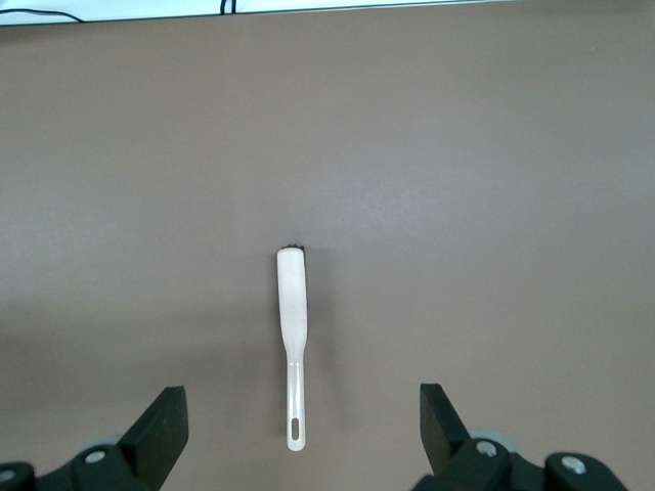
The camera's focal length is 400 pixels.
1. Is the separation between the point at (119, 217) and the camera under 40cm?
No.
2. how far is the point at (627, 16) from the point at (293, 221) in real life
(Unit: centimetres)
They're about 60.5cm apart.
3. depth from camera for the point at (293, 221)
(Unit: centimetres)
Around 60.9cm.
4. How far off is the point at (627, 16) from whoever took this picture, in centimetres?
60.7cm, roughly.
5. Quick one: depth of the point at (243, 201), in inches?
Depth: 24.0in.
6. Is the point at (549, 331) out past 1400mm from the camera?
No.
